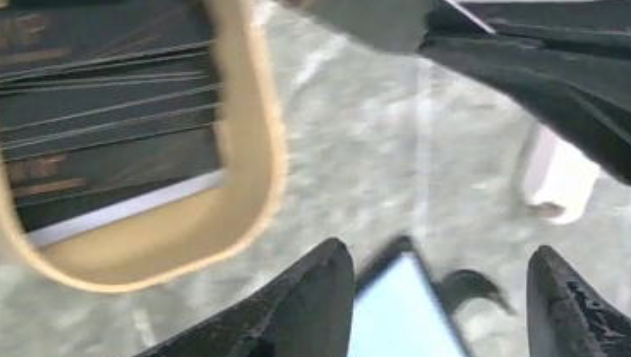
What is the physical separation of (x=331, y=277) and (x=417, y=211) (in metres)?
0.283

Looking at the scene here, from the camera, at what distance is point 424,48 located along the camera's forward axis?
7.45 inches

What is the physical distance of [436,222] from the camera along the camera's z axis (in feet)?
1.359

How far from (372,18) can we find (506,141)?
0.282 metres

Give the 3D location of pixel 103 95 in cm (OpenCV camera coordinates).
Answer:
(-7.4, -3.0, 28.6)

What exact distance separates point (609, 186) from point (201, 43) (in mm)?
348

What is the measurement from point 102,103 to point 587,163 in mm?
302

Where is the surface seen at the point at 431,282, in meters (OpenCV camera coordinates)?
(0.064, 0.056, 0.400)

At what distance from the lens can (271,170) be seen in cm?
29.8

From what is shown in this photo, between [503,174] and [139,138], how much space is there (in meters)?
0.238

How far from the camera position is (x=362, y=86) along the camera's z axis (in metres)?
0.384

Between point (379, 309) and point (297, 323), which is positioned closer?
point (297, 323)

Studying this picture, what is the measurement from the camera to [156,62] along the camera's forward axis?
0.974 ft

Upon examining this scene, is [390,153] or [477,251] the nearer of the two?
[390,153]

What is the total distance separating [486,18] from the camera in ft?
0.586

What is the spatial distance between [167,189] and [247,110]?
0.044 meters

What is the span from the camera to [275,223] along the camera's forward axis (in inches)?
13.79

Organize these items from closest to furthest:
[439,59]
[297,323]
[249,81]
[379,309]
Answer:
1. [297,323]
2. [439,59]
3. [249,81]
4. [379,309]

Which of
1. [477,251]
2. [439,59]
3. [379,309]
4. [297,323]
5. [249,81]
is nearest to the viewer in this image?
[297,323]

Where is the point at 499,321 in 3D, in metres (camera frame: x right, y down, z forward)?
(0.114, 0.088, 0.445)

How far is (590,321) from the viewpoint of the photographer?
94mm

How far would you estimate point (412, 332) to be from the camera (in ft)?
1.272

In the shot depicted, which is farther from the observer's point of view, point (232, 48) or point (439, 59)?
point (232, 48)
